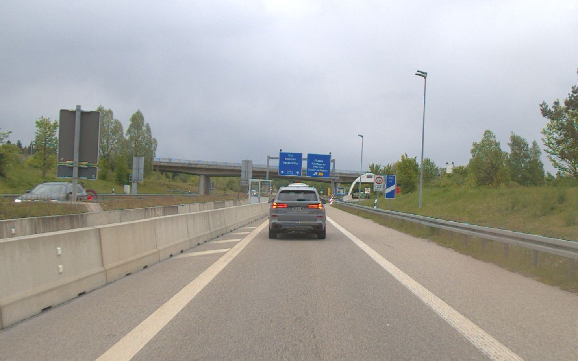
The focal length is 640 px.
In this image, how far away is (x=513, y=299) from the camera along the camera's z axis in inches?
373

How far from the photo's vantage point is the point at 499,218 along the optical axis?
98.8 ft

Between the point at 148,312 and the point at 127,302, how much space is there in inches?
32.3

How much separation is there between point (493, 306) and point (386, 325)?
2189mm

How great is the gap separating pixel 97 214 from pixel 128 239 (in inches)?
317

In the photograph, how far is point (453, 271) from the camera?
13.0 metres

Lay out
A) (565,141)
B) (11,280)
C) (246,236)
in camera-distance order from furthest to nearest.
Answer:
(565,141), (246,236), (11,280)

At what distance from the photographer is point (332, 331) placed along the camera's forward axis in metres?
7.08

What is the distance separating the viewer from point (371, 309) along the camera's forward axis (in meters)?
8.55

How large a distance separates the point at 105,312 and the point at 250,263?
6.15 meters

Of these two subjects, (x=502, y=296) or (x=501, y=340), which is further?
(x=502, y=296)

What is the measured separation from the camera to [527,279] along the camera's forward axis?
11796 mm

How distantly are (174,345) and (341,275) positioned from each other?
20.2ft

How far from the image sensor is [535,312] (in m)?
8.38

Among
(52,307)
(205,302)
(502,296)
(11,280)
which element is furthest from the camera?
(502,296)

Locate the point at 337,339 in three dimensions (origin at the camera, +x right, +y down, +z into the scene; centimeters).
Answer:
(51, 161, 671)

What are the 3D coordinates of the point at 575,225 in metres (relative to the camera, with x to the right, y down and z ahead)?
(10.21, 1.53, 22.27)

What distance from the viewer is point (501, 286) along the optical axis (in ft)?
35.2

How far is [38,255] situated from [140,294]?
1770 mm

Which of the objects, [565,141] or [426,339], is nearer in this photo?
[426,339]

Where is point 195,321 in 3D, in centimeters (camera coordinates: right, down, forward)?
(-112, 162, 770)

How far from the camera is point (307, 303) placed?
890cm
